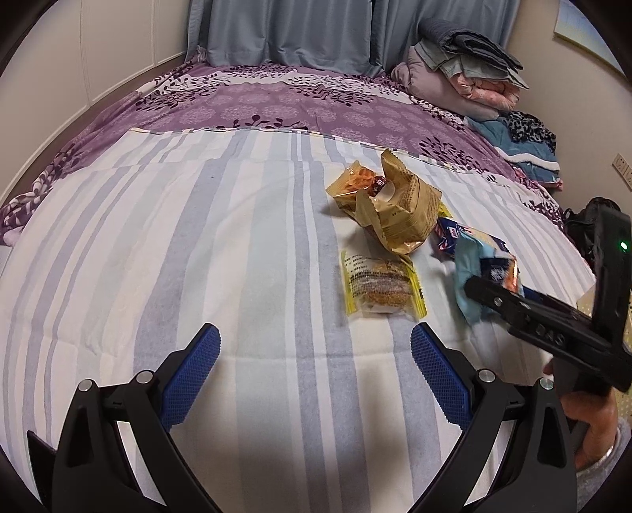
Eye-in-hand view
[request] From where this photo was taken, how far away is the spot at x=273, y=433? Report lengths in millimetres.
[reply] Roughly 120 millimeters
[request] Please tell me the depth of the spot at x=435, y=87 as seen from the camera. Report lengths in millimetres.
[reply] Roughly 883 millimeters
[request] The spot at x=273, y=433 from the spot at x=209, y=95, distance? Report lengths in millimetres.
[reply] Roughly 862 millimeters
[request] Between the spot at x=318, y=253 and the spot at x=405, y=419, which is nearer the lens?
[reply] The spot at x=405, y=419
